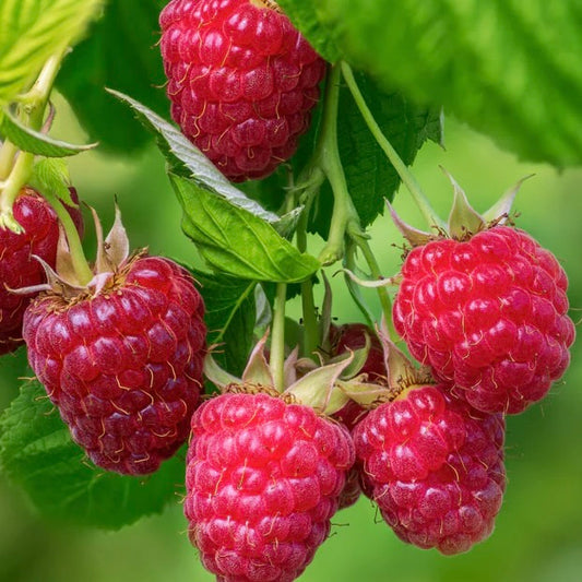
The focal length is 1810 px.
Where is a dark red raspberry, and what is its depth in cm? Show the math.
Location: (123, 363)
Edges: (121, 472), (130, 260)
Apparent size = √((130 - 121)² + (472 - 260)²) = 212 px
Physical size ≈ 2.3 cm
Distance = focal length · physical size / apparent size = 1810 · 2.3 / 212 = 19.6 cm
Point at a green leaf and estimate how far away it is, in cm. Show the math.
Location: (191, 159)
Edges: (108, 90), (274, 221)
Apparent size = √((274 - 108)² + (221 - 90)²) = 211 px
Physical size ≈ 2.3 cm
Distance = focal length · physical size / apparent size = 1810 · 2.3 / 211 = 19.7 cm
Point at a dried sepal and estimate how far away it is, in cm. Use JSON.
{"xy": [462, 214], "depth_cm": 20.1}
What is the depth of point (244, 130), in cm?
20.0
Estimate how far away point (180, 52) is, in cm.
20.2
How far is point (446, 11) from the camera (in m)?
0.151
